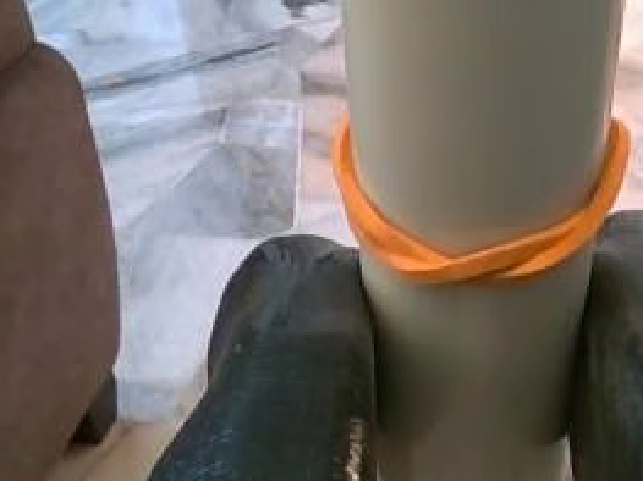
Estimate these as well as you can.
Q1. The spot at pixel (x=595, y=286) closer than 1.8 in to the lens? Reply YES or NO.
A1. NO

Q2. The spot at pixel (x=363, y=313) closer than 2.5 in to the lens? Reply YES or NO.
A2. NO

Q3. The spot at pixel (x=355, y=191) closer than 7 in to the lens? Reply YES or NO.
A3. YES

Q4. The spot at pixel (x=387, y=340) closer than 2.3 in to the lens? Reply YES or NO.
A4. NO

